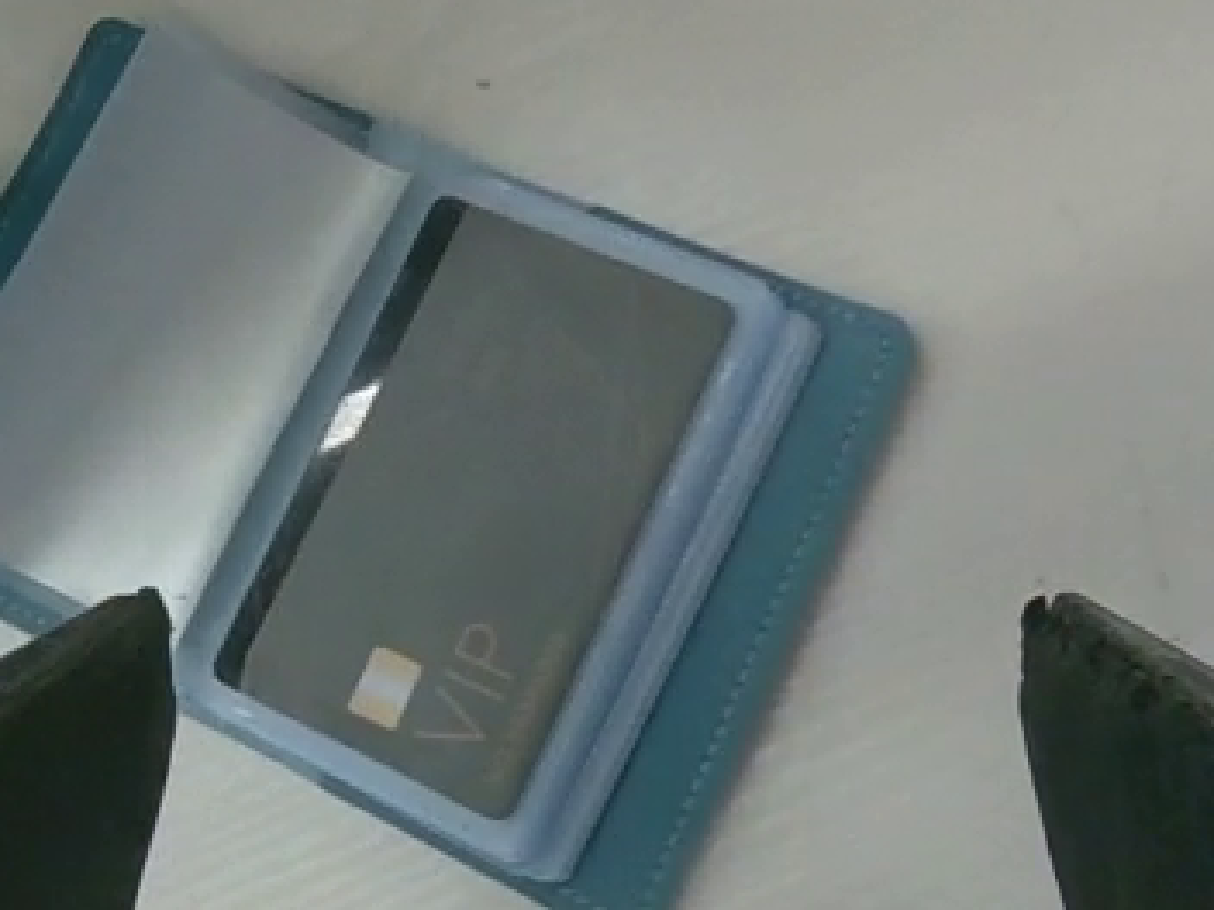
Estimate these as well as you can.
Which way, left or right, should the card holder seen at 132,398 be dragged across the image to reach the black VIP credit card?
right
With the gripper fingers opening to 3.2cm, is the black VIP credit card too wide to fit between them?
Yes.
